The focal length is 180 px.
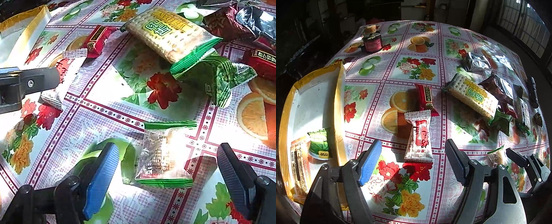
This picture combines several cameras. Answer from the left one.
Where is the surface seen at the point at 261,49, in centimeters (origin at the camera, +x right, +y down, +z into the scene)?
(13.3, -6.8, 15.0)

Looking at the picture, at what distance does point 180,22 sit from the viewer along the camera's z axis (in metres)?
0.16

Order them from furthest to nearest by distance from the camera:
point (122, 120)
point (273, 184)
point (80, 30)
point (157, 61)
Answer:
point (80, 30) → point (157, 61) → point (122, 120) → point (273, 184)

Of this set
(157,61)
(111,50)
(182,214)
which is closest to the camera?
(182,214)

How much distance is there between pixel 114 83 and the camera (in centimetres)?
17.7

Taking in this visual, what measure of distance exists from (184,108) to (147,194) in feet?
0.25

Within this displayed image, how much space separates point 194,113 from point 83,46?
156 mm

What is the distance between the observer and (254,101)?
0.13 meters

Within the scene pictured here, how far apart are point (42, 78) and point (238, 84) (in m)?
0.15

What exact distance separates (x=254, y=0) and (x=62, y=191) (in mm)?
303

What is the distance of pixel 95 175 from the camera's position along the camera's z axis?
84 millimetres

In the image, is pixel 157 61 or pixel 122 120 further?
pixel 157 61

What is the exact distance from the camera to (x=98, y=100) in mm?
171

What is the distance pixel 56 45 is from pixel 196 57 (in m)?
0.23

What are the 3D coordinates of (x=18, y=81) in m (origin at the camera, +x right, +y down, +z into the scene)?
(-0.071, -0.016, 0.086)

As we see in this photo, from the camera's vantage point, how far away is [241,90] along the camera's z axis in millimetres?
139

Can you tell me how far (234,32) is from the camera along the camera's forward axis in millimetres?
146

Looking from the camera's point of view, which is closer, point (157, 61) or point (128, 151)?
point (128, 151)

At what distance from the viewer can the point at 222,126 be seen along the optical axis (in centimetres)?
12.9

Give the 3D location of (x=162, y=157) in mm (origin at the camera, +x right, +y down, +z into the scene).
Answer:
(15, 29, 111)

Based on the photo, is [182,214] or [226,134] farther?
[226,134]

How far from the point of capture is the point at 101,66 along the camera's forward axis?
0.20 meters
